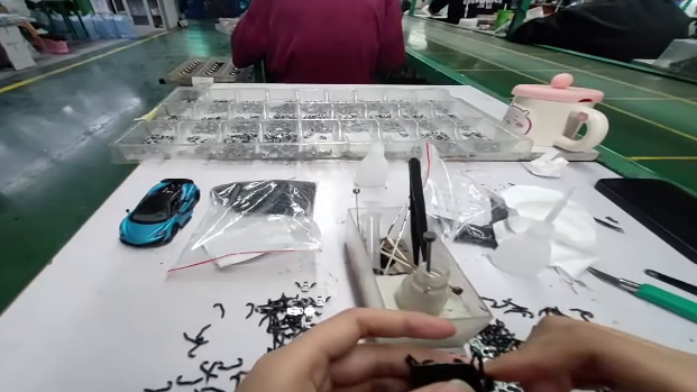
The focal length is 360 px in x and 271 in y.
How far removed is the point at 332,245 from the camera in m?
0.312

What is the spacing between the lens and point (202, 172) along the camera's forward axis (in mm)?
408

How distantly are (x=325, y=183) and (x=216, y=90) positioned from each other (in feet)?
1.373

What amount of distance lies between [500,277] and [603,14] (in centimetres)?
171.7

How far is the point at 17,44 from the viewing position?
10.554 feet

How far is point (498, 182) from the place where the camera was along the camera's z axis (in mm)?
443

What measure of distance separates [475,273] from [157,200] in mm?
289

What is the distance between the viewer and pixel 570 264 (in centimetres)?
30.5

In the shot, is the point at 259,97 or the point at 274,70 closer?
the point at 259,97

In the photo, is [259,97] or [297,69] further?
[297,69]

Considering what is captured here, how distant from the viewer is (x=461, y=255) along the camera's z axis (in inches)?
12.25

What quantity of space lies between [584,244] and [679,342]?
98 mm

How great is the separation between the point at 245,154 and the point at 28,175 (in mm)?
1926

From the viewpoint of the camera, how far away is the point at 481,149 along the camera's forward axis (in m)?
0.493

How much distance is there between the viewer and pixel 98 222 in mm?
308

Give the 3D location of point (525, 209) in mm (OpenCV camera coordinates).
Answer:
(149, 16, 317)

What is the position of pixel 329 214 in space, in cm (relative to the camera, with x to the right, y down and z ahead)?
(-2.0, 2.5, 35.3)

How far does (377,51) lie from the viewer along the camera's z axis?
1.107 meters

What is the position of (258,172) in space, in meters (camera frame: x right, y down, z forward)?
(-0.108, -0.037, 0.418)

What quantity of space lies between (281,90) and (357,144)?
297mm
